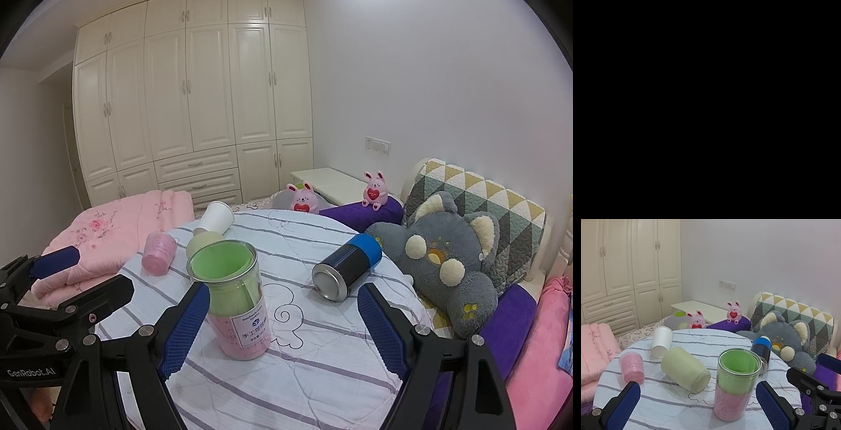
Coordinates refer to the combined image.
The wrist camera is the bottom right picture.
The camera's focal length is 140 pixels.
Check if the white paper cup seen at (662, 341) is closer to camera than the small pink cup seen at (632, 366).
no
Not the pixel distance, the real one: how far is the white paper cup seen at (662, 341) from the small pink cup seen at (632, 366)?
Close to 128 mm.
Measure the straight-line distance from point (765, 241) to point (700, 225).
965 mm or so.
what is distance between the pale yellow-green cup seen at (686, 372) and point (686, 294)
approx 1998 mm
So how far away from us is point (784, 261) in this picture?
Roughly 986 mm from the viewpoint.
Between the pale yellow-green cup seen at (686, 372) and point (765, 241), which is nearer the lens?
The nearer one is the pale yellow-green cup seen at (686, 372).
